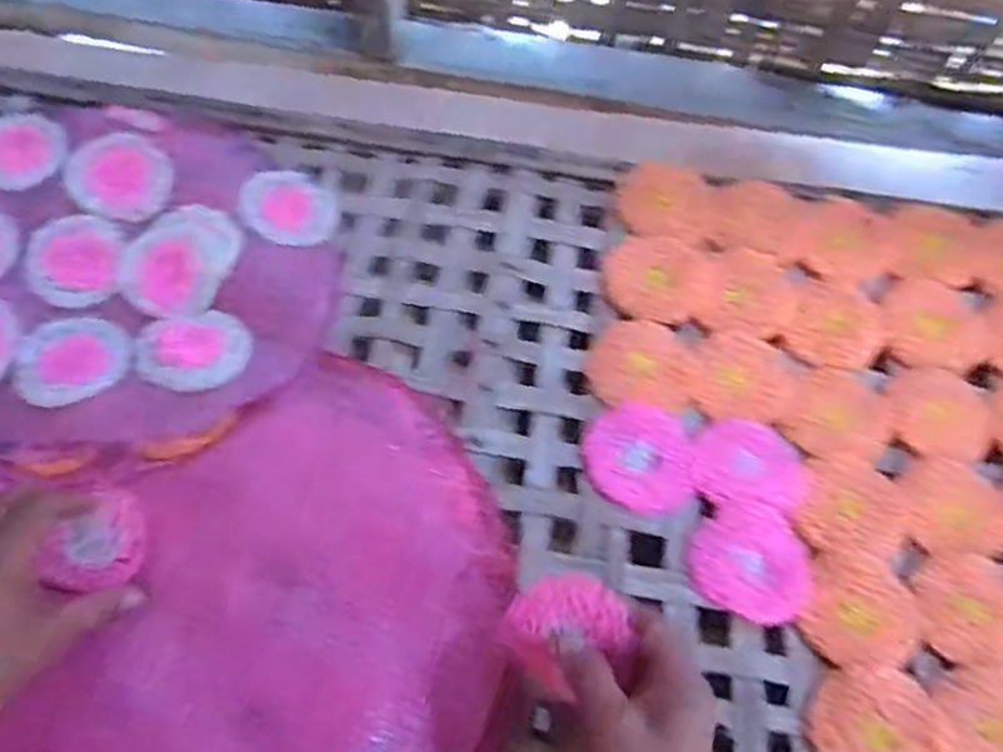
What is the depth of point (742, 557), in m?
0.50
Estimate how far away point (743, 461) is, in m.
0.53
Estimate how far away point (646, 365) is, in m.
0.56
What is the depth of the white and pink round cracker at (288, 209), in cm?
60.3
